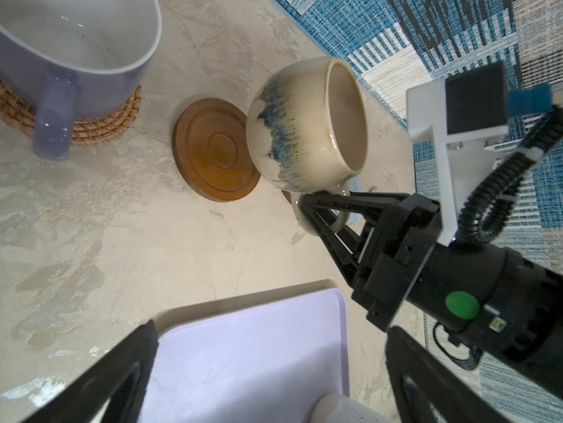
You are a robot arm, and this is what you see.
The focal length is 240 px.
> Which one is less deep in the scene, pixel [501, 292] or pixel [40, 311]?
Pixel [501, 292].
> Need depth of the brown coaster seen at [216, 150] from the camera.
Roughly 25.7 cm.
> Distance between pixel [40, 311] and the brown coaster seen at [216, 150] please
Roughly 18.8 cm.
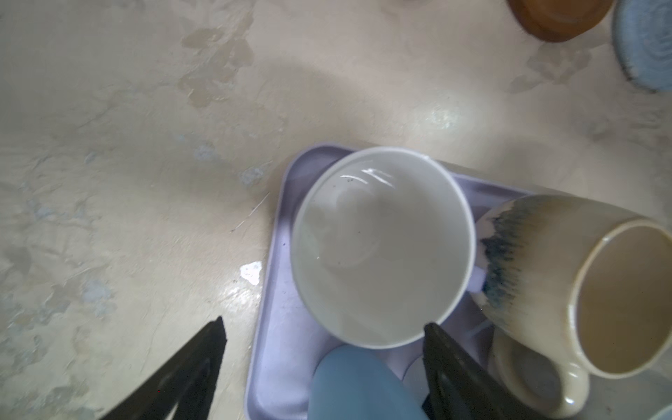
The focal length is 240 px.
> Need depth of pixel [154, 218] from the camera.
Roughly 17.1 cm.
> Distance between pixel [89, 197] and pixel [154, 218] please
Roughly 4.3 cm.
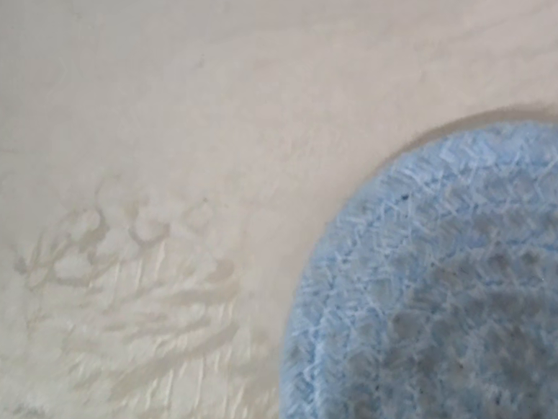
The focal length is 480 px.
> Need depth of the blue coaster seen at [549, 366] from the camera.
Roughly 8.8 cm.
> Distance between pixel [131, 108] and the blue coaster seen at [549, 366] please
Roughly 12.9 cm.
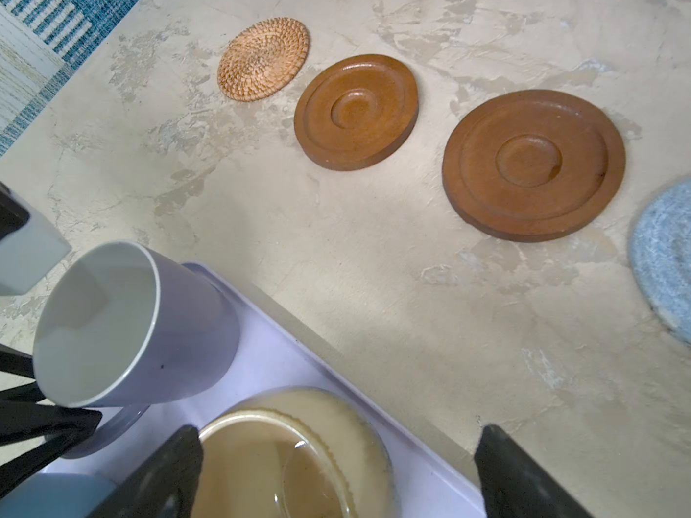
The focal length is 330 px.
> Need depth of pixel [37, 139] from the camera.
Roughly 43.1 cm.
> Distance between the tilted lavender mug seen at [179, 336] and pixel [37, 139] please
Roughly 44.0 cm.
